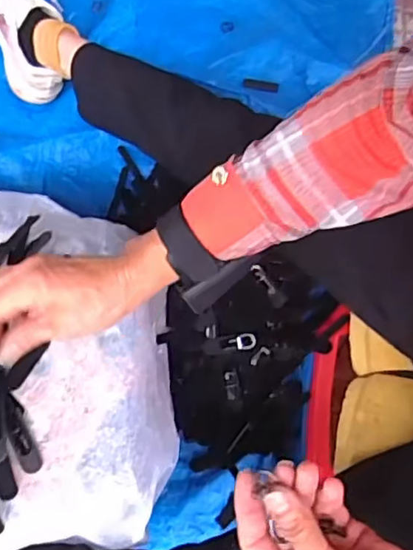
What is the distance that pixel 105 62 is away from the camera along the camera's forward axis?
0.752 metres

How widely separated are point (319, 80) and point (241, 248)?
60.7 cm

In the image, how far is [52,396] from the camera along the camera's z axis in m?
0.538

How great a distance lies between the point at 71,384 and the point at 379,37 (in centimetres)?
78.4

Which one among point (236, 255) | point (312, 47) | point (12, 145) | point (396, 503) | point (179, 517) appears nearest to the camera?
point (236, 255)

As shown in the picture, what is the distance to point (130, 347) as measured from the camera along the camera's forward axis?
21.66 inches

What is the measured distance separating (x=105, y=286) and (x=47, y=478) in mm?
210

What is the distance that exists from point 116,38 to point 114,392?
0.631m

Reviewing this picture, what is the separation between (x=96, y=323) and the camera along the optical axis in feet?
1.373

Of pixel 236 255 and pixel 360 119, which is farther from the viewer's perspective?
pixel 236 255

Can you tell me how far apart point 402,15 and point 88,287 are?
86.3 centimetres

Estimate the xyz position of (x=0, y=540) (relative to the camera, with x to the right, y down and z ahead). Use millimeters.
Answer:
(-177, 226, 507)

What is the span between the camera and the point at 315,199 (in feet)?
1.296

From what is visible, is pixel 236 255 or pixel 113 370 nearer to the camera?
pixel 236 255

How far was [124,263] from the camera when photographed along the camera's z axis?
0.421 metres

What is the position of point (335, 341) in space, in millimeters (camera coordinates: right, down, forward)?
(161, 82, 751)

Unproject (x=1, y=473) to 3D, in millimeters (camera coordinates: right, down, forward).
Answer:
(-175, 169, 503)

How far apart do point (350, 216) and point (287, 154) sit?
0.227ft

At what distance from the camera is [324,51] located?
3.093ft

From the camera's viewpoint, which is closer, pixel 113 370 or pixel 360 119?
pixel 360 119

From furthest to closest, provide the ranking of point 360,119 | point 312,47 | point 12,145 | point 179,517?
1. point 312,47
2. point 12,145
3. point 179,517
4. point 360,119

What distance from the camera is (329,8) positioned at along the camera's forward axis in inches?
39.07

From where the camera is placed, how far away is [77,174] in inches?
33.76
